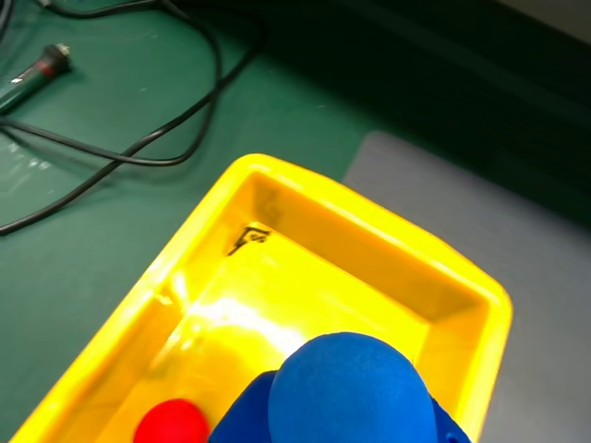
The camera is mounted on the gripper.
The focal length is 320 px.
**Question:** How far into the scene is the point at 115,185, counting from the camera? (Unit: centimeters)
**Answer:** The point at 115,185 sits about 18.5cm away.

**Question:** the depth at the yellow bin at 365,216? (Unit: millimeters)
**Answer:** I'd estimate 146mm.

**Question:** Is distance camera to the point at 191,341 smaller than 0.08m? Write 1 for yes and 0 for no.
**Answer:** 0

